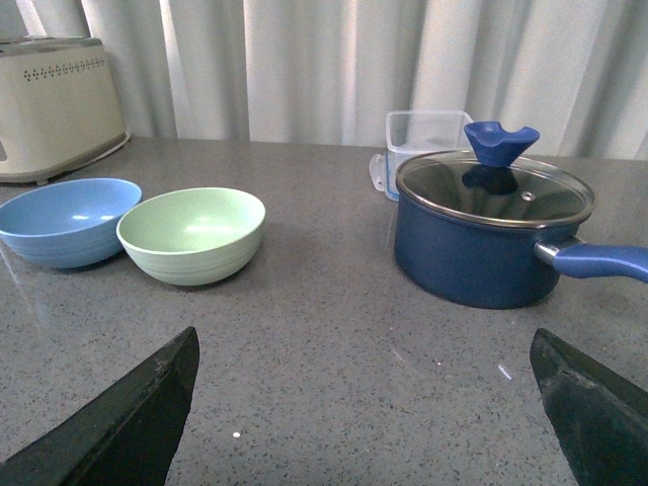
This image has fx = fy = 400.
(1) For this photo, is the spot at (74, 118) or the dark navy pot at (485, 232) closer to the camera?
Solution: the dark navy pot at (485, 232)
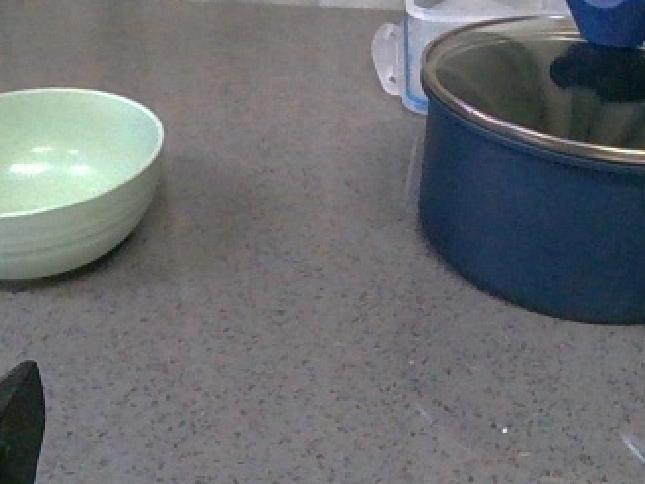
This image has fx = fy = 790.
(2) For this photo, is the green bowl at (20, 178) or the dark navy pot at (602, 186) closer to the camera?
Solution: the dark navy pot
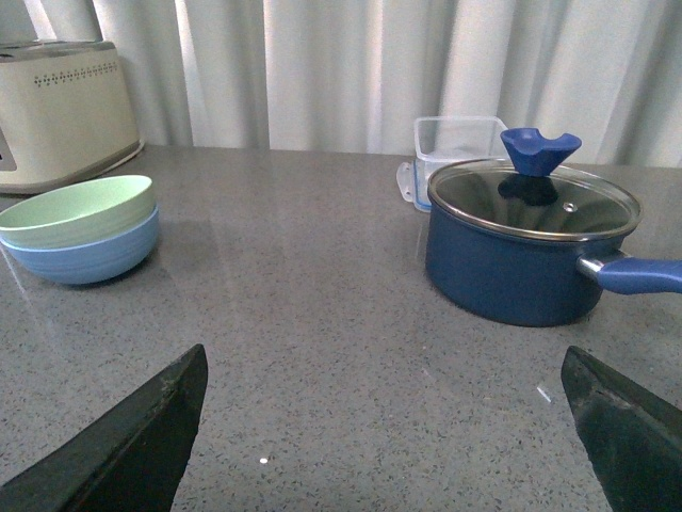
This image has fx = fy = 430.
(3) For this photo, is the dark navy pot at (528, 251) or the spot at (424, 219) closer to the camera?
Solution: the dark navy pot at (528, 251)
